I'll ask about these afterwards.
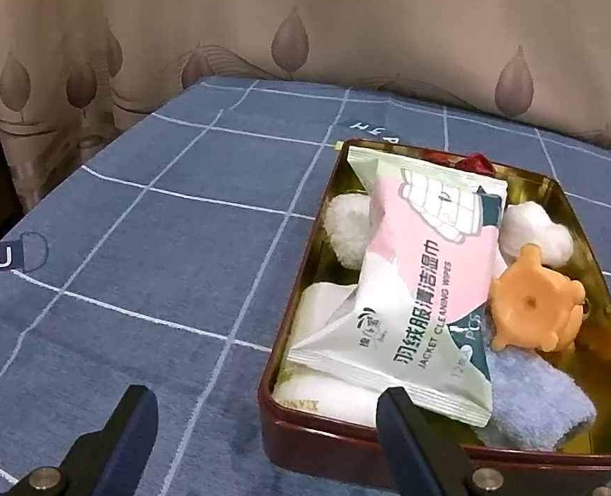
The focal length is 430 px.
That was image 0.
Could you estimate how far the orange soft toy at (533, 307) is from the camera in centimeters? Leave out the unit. 19.1
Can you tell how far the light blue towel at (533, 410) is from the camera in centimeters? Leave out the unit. 16.2
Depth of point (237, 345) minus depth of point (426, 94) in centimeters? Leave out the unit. -27.4
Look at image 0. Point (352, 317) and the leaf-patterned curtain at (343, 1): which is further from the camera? leaf-patterned curtain at (343, 1)
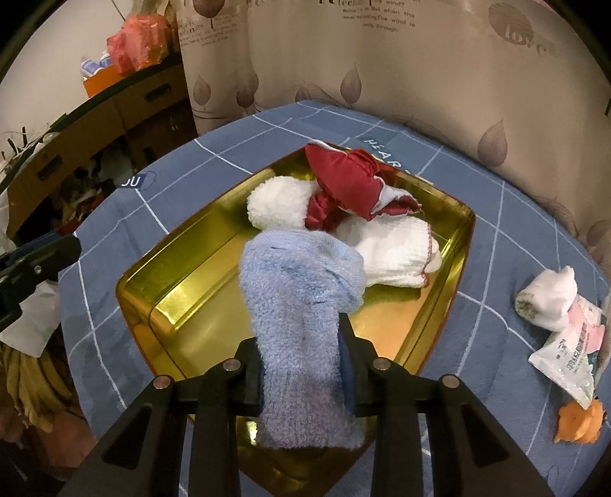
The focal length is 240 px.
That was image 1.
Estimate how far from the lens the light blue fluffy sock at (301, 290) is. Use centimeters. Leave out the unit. 10.6
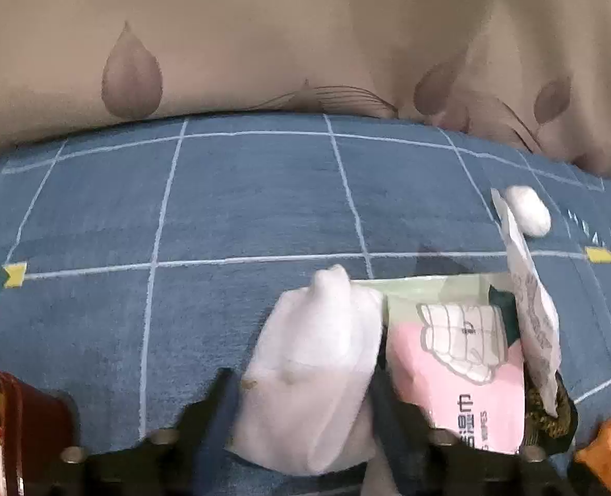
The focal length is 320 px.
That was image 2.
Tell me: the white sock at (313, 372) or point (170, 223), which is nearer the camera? white sock at (313, 372)
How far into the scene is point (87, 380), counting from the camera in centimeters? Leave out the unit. 12.1
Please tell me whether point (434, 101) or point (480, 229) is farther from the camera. point (434, 101)
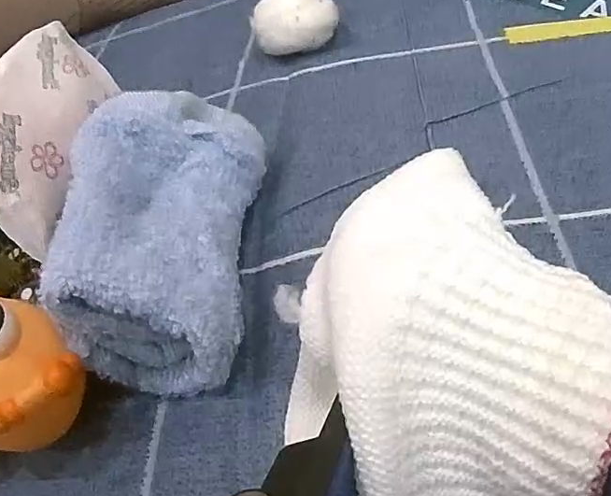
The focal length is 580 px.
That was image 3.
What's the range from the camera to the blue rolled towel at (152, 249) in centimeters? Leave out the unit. 15.2
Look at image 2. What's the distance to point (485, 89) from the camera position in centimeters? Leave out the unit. 27.3
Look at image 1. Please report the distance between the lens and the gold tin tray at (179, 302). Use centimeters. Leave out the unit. 18.6
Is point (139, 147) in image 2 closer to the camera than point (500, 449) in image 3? no
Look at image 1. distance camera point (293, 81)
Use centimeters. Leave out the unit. 43.6
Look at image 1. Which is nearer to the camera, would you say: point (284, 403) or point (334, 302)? point (284, 403)
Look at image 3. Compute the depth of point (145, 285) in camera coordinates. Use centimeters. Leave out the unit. 14.1
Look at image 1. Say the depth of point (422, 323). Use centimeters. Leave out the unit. 17.3
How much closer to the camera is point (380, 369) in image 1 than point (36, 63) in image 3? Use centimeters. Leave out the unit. 14.1
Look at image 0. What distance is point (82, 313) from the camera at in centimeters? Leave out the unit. 24.1
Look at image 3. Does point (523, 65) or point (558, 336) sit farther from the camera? point (523, 65)
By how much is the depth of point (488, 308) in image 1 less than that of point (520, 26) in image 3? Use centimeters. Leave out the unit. 8.1
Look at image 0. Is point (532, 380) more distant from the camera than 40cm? no
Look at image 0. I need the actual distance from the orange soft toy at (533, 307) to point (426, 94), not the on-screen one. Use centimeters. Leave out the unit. 38.7
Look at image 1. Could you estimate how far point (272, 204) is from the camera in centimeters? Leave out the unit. 20.0
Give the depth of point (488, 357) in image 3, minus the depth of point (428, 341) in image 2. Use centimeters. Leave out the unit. -2.5
